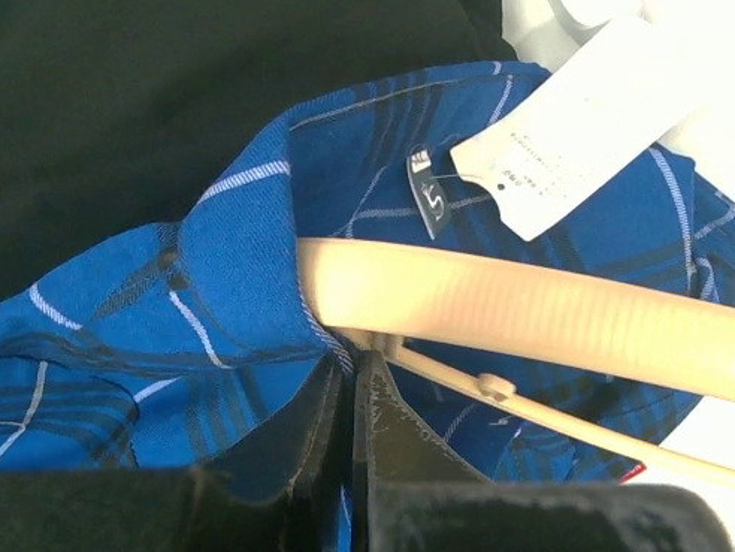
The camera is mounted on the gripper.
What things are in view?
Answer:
blue plaid shirt, hanger, white tag, black fabric, gripper
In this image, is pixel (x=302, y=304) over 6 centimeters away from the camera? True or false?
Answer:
True.
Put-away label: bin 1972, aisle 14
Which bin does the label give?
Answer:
bin 1972
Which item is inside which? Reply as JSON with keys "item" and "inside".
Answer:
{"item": "hanger", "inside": "blue plaid shirt"}
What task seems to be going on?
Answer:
putting clothing on or off a hanger
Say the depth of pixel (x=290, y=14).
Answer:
Maybe 22.4 centimeters.
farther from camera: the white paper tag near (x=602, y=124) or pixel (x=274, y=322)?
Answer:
The white paper tag near (x=602, y=124), I'd say.
